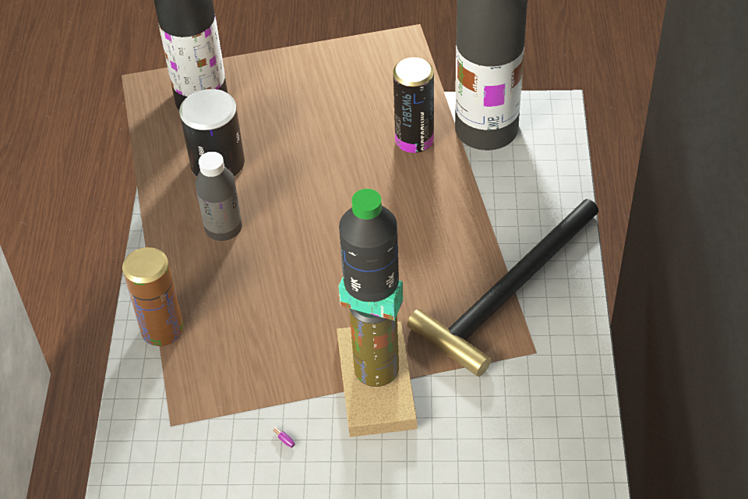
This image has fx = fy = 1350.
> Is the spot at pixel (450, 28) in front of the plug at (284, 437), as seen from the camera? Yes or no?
No
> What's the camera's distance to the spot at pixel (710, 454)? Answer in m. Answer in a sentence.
The spot at pixel (710, 454) sits 1.56 m from the camera.
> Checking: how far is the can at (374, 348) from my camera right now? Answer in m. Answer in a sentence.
From the viewpoint of this photo, the can at (374, 348) is 1.51 m away.
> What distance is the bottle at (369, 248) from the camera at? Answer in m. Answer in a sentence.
The distance from the camera to the bottle at (369, 248) comes out to 1.37 m.
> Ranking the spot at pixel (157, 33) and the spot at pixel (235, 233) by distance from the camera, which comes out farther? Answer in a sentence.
Of the spot at pixel (157, 33) and the spot at pixel (235, 233), the one sitting further away is the spot at pixel (157, 33).
